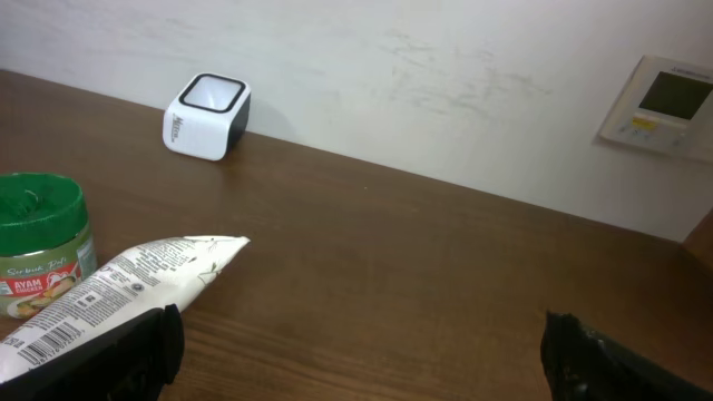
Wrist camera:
If the gripper closed right now aiming at the green round lid near (42, 207), on which side of the green round lid near (42, 207), from the camera's view, would the gripper close, right or left?

Right

Counting pixel columns from the left edge, does the barcode near (40, 350) come after the middle column?

No

